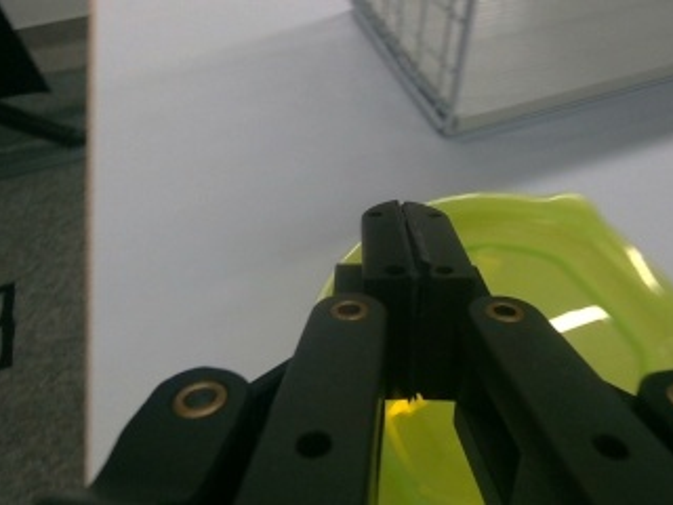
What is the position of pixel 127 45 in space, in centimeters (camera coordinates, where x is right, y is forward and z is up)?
(-13.9, 31.5, 13.9)

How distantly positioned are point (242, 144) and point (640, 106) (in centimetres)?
23.8

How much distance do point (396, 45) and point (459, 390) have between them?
263 millimetres

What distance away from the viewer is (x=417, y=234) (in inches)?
4.09

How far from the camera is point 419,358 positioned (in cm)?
8.6

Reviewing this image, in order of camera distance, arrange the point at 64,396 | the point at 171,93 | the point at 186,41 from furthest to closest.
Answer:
the point at 64,396
the point at 186,41
the point at 171,93

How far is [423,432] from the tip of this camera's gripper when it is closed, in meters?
0.081

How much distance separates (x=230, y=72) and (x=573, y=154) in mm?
213

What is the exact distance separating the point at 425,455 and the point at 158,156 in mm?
202

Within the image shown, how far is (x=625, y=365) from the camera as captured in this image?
0.175m

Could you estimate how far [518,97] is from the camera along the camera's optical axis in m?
0.249

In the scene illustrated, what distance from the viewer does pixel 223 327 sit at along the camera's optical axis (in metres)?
0.194

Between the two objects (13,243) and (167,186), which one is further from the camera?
(13,243)

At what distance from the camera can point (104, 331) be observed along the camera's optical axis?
202 millimetres

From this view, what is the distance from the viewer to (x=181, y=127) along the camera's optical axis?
0.267 metres

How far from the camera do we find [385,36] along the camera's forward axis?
30.3 centimetres

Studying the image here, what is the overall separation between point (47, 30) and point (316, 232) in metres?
1.735

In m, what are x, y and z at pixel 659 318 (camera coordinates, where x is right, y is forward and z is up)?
(0.134, 0.179, -0.028)

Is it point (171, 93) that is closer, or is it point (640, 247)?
point (640, 247)

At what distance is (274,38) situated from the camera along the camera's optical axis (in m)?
0.315

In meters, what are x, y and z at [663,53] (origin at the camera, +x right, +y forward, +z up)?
(0.203, 0.267, 0.124)

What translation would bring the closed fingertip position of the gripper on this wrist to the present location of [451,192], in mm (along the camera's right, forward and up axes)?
(41, 119, 33)

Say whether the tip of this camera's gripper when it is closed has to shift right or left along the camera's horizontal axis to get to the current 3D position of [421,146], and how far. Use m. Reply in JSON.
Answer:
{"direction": "right", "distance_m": 0.029}

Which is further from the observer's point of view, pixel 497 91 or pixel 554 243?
pixel 497 91

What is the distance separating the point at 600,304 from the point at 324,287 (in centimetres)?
11.9

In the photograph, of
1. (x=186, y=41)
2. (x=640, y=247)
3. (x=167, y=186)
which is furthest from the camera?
(x=186, y=41)

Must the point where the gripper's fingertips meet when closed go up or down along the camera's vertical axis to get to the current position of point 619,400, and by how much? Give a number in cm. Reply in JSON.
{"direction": "down", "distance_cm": 1.7}
